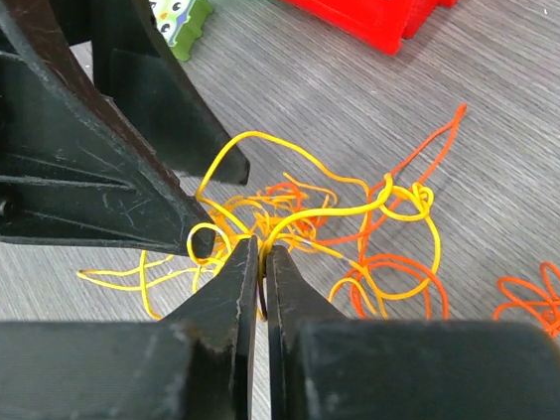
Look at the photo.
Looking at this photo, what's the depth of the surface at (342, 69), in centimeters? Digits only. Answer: 27.2
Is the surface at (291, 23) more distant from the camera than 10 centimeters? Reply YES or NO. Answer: YES.
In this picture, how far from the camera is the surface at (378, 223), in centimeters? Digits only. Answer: 22.6
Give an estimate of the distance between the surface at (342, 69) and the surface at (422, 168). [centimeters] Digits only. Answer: 8.5
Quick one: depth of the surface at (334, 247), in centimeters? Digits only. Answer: 24.1
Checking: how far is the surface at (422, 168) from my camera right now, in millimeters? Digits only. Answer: 237
